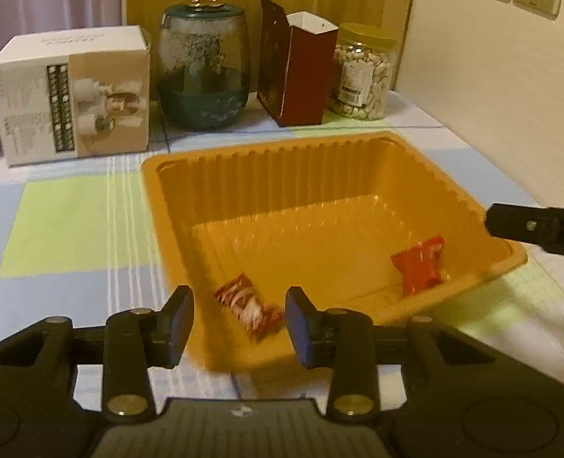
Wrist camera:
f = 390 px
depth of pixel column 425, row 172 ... 36 cm.
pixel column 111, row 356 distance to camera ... 7 cm.
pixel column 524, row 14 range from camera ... 41 cm.
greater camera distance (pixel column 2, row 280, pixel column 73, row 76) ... Pixel column 73, row 76.
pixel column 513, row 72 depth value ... 46 cm.
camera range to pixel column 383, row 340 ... 10 cm.
